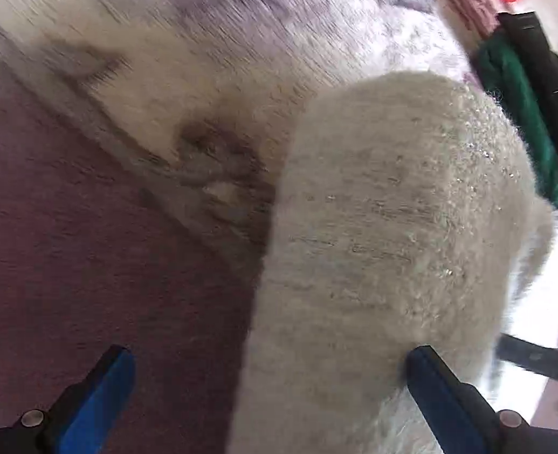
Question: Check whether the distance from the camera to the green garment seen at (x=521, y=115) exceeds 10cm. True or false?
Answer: True.

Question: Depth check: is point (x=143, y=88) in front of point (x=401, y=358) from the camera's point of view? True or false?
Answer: False.

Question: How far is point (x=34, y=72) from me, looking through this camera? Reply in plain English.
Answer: Estimated at 11.7cm.

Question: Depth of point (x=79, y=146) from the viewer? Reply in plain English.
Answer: Somewhere near 13.0cm.

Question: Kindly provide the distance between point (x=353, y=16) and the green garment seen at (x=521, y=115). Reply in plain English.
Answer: Roughly 28.3cm in a straight line.

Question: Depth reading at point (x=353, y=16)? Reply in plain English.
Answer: Point (x=353, y=16) sits about 23.7cm away.

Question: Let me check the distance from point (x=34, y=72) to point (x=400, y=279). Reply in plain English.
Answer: I get 18.7cm.

